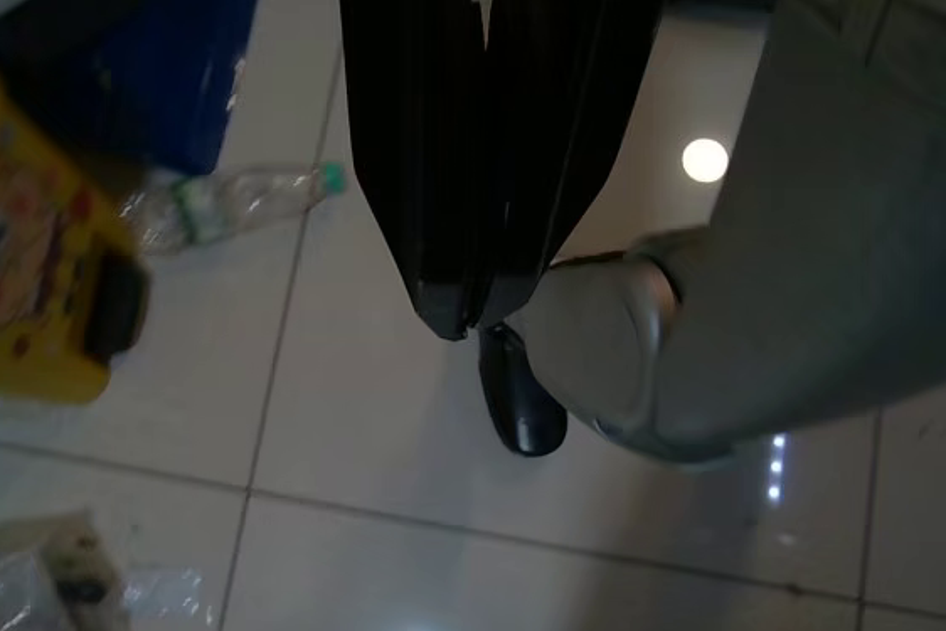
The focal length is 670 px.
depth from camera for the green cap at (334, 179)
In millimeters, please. 633 mm
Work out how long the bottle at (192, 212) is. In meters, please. 0.200 m
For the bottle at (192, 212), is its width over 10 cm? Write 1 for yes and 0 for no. 0
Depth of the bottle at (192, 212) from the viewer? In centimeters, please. 59.8 cm
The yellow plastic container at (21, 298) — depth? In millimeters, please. 472 mm
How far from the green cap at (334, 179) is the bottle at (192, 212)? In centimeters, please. 13.4 cm
